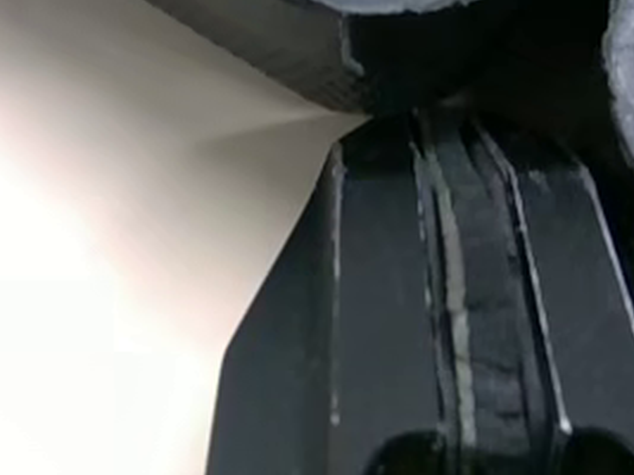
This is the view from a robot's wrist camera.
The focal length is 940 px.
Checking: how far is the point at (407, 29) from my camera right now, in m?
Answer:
Roughly 0.069 meters.
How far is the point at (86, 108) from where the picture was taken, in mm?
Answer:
Roughly 105 millimeters.
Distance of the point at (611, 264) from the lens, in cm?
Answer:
Roughly 6.2 centimeters.
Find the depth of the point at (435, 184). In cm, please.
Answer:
Roughly 6.9 centimeters.
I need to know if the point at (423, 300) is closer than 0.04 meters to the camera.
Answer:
No.
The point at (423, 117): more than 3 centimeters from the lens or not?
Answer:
Yes.
